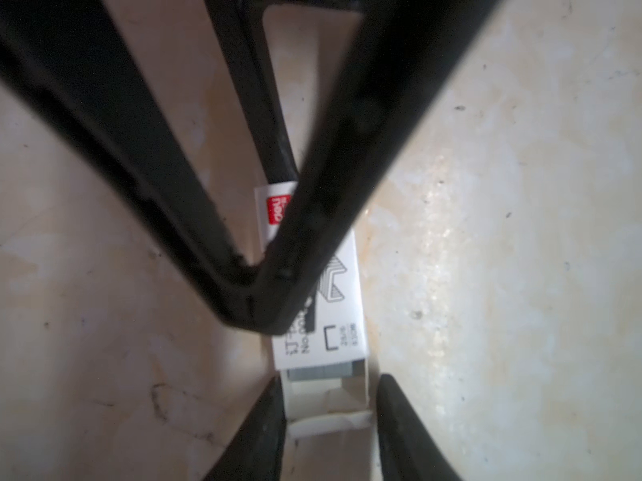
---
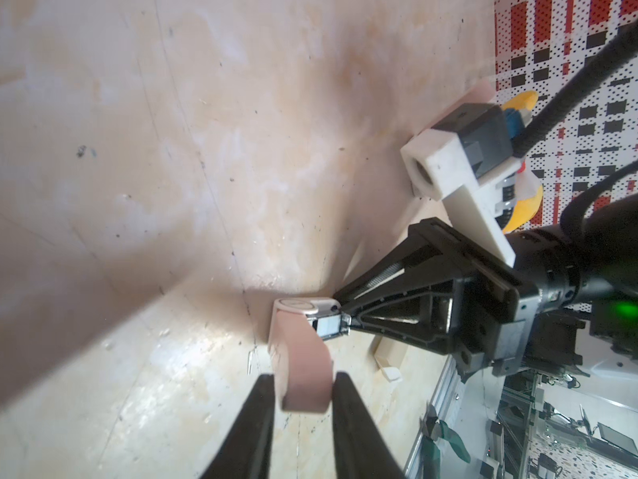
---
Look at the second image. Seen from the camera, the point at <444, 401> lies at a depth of 0.444 meters.
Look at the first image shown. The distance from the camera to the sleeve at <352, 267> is 0.085 meters.
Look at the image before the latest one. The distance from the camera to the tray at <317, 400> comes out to 0.095 meters.
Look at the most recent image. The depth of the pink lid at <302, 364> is 0.095 meters.
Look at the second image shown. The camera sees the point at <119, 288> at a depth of 0.101 meters.
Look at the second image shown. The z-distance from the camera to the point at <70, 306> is 0.090 meters.
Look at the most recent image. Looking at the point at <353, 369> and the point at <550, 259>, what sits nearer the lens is the point at <550, 259>.
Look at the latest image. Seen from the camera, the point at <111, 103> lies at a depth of 0.093 meters.
